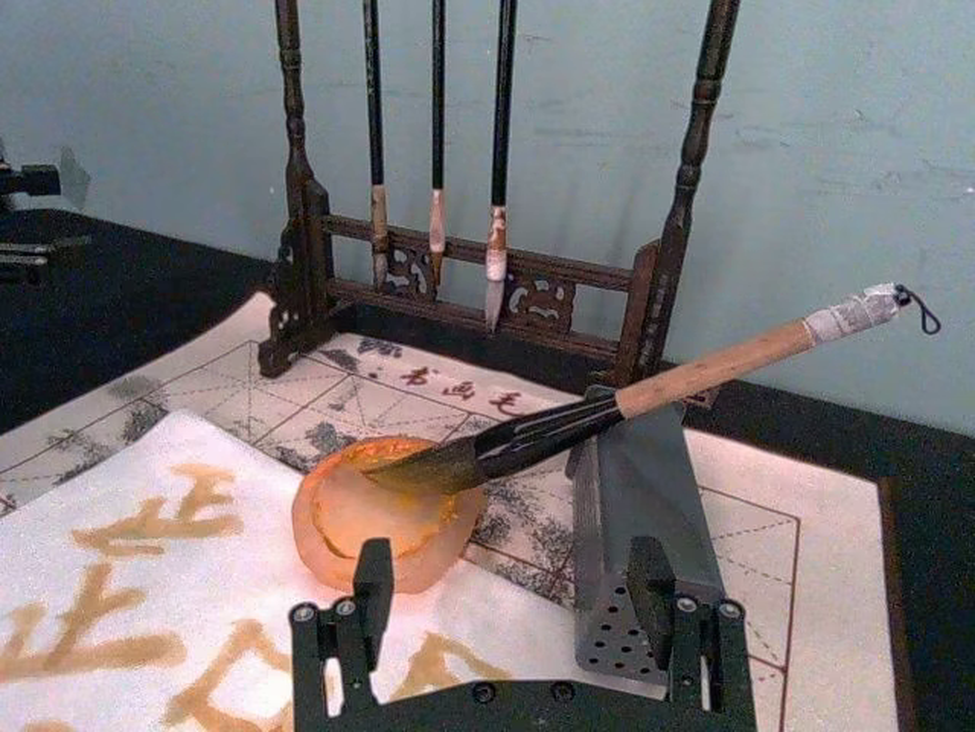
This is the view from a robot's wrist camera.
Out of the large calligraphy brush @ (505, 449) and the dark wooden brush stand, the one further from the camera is the dark wooden brush stand.
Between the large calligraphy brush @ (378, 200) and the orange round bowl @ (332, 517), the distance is 193 millimetres.
